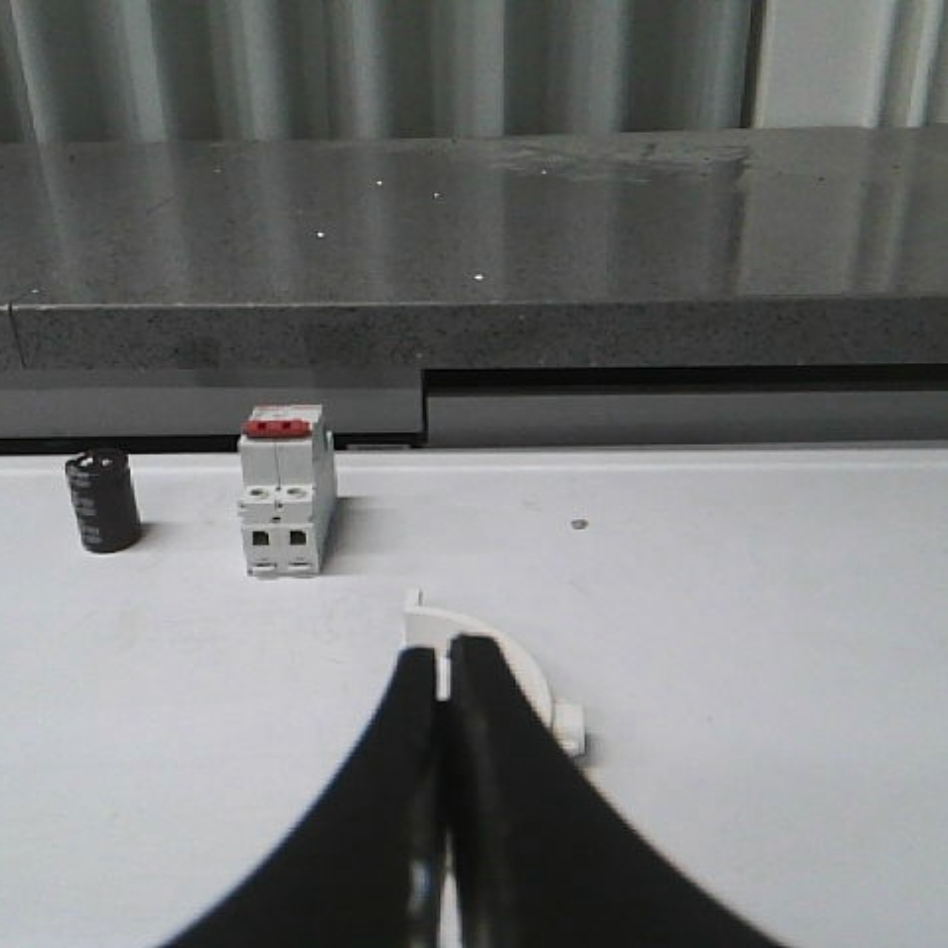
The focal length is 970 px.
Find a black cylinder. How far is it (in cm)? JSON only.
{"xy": [101, 488], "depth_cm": 48.1}
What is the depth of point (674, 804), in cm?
34.0
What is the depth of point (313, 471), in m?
0.464
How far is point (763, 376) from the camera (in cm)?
58.3
